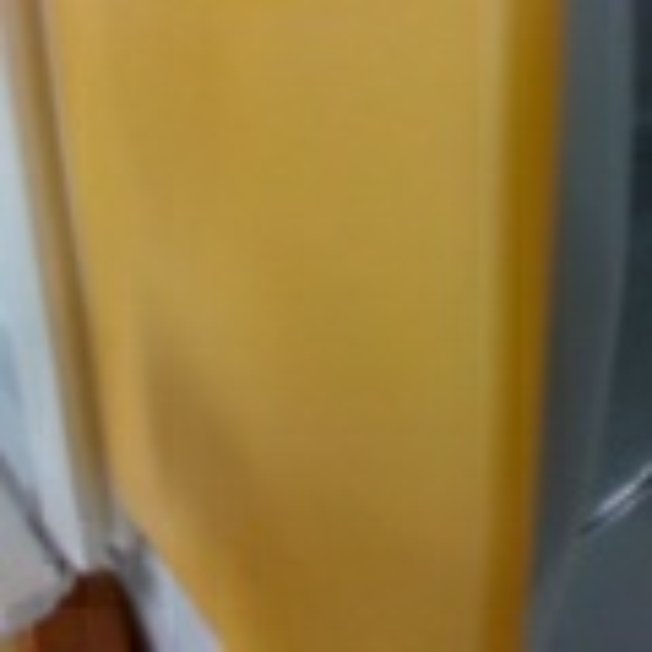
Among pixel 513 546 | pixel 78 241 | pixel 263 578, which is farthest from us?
pixel 78 241

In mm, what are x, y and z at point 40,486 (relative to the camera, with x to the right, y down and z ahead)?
(-38, 16, 100)

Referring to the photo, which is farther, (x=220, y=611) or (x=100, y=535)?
(x=100, y=535)

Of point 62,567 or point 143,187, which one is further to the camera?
point 62,567

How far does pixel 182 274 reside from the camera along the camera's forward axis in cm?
6.4

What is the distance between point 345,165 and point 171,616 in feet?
0.26

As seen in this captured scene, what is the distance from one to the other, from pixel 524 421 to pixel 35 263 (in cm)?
6.3

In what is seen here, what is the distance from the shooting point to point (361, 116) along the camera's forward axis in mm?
39

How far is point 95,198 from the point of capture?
78mm

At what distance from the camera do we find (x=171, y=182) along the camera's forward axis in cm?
6.2

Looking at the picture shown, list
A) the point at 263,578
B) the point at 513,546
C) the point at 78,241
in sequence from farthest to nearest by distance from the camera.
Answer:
the point at 78,241 → the point at 263,578 → the point at 513,546

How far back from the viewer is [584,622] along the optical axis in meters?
0.17

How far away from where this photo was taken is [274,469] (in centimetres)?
5.8

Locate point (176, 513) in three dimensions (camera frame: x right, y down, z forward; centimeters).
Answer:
(-1.7, 1.5, 7.9)

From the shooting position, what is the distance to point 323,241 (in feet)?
0.15

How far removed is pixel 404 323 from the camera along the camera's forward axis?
0.04 m

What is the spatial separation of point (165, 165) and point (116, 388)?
0.104ft

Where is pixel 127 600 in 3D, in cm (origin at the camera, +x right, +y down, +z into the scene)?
(-3.1, 3.4, 11.5)

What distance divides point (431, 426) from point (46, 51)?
6.0 centimetres

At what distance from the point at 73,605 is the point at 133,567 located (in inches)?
0.39

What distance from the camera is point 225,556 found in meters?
0.07

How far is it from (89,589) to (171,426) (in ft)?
0.17
